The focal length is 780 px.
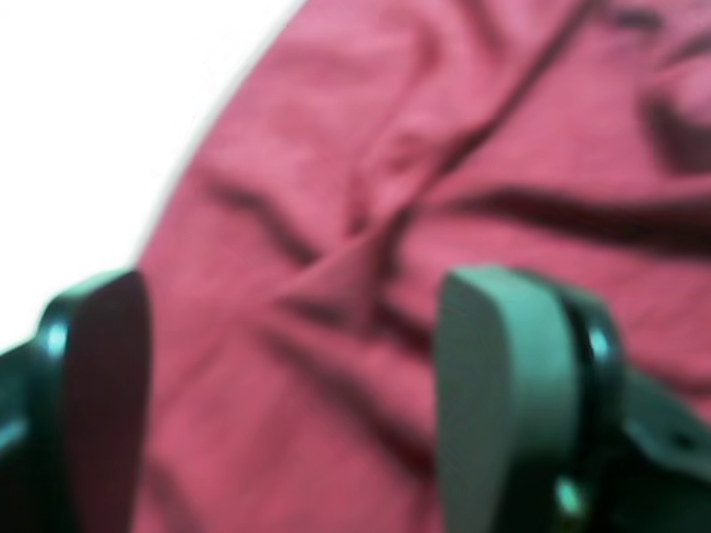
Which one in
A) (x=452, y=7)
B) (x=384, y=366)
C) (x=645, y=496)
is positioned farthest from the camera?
(x=452, y=7)

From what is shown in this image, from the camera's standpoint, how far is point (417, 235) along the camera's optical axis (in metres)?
0.248

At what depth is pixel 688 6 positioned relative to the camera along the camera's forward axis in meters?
0.292

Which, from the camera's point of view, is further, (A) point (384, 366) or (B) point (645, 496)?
(A) point (384, 366)

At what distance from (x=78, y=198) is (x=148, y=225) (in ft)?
0.104

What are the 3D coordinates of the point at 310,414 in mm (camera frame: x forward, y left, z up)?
(216, 13, -42)

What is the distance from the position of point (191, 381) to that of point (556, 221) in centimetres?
12.2

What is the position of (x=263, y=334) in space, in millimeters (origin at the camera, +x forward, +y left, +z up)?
(232, 28, -21)

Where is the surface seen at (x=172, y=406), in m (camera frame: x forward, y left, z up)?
(0.222, 0.054, -0.041)

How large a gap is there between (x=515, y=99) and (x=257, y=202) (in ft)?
0.307

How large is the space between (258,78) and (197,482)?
0.156 m

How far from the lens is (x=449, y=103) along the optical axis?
0.278 metres

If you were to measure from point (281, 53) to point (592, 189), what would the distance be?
0.413ft

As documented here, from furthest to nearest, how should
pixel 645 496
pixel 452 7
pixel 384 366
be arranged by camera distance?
1. pixel 452 7
2. pixel 384 366
3. pixel 645 496

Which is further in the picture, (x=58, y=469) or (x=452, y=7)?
(x=452, y=7)

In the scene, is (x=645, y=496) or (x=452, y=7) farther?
(x=452, y=7)

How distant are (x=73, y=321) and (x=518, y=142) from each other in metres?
0.203

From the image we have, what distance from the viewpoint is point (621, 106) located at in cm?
26.9

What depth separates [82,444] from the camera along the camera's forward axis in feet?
0.278

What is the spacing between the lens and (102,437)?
0.296 ft

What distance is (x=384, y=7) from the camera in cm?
30.9

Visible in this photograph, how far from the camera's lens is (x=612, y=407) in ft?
0.266

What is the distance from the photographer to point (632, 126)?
26.3 cm
